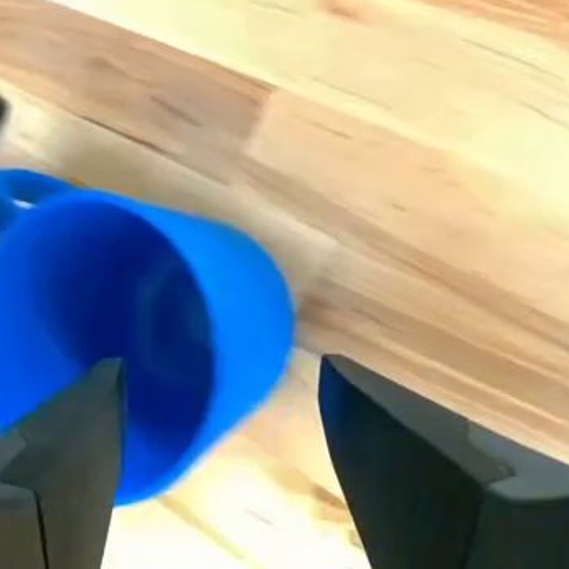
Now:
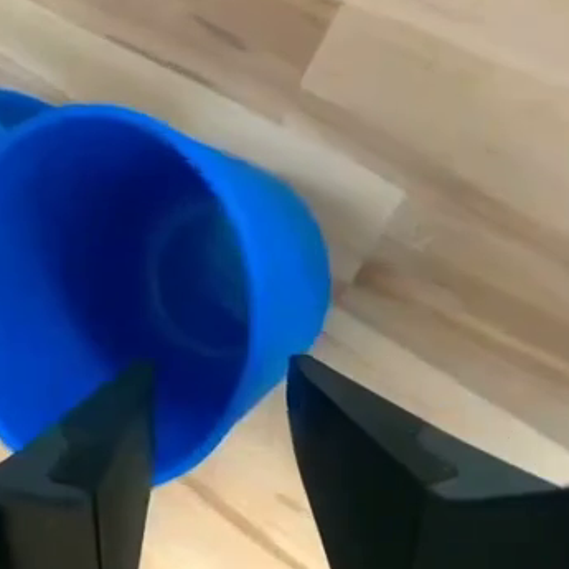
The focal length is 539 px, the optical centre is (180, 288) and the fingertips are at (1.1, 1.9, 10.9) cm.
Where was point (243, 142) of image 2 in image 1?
[200, 201]
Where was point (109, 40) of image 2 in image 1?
[88, 121]
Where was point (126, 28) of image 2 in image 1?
[101, 111]
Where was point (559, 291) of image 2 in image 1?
[466, 320]
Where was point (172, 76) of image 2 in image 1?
[140, 149]
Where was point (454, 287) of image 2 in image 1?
[379, 318]
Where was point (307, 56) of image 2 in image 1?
[249, 130]
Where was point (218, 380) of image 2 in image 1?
[191, 405]
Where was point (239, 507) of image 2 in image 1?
[213, 522]
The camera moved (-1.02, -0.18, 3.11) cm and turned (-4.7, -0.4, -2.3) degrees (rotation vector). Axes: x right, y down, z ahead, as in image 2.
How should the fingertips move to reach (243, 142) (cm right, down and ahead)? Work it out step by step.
In image 1: (200, 201)
Lens distortion: small
Corrected for the turn = (200, 201) rotated by (4.7, 0.4, 2.3) degrees = (209, 156)
Disparity in x = 209 - 243 = -34 px
Pixels from centre = 209 - 180 = 29 px
Depth = (focal length * move right - pixels from centre * move ahead) / disparity = (539 * (-1.02) - 29 * 3.11) / (-34) = (-549.78 - 90.19) / (-34) = -639.97 / (-34) = 18.8 cm
Right of the camera = (x - centre x) * depth / focal length = (243 - 180) * 18.8 / 539 = 2.2 cm
Down from the camera = (y - centre y) * depth / focal length = (142 - 288) * 18.8 / 539 = -5.1 cm
From the fingertips = (right, down, depth) - fingertips = (2.2, -5.1, 18.8) - (1.1, 1.9, 10.9) = (1.1, -7.0, 7.9) cm
Would the fingertips close on that exact spot? no
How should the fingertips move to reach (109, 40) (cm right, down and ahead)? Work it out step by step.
In image 1: (88, 121)
Lens distortion: small
Corrected for the turn = (88, 121) rotated by (4.7, 0.4, 2.3) degrees = (97, 68)
Disparity in y = 68 - 40 = 28 px
Pixels from centre = 68 - 288 = -220 px
Depth = (focal length * move down - pixels from centre * move ahead) / disparity = (539 * (-0.18) - (-220) * 3.11) / 28 = (-97.02 - (-684.2)) / 28 = 587.18 / 28 = 21.0 cm
Right of the camera = (x - centre x) * depth / focal length = (109 - 180) * 21.0 / 539 = -2.8 cm
Down from the camera = (y - centre y) * depth / focal length = (40 - 288) * 21.0 / 539 = -9.7 cm
From the fingertips = (right, down, depth) - fingertips = (-2.8, -9.7, 21.0) - (1.1, 1.9, 10.9) = (-3.9, -11.6, 10.1) cm
Would the fingertips close on that exact spot? no
